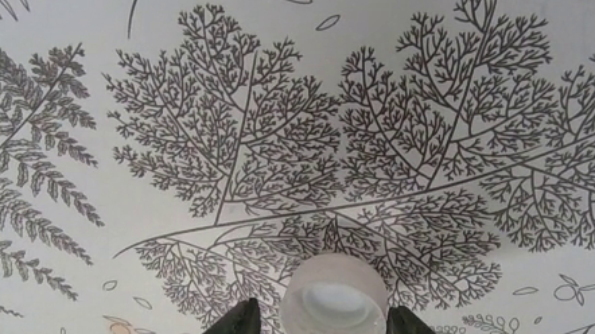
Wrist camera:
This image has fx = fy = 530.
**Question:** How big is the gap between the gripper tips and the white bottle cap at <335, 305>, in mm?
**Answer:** 8 millimetres

